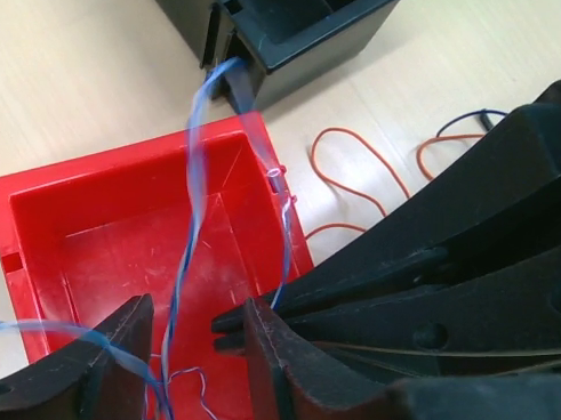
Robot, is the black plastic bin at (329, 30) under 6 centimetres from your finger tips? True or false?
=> False
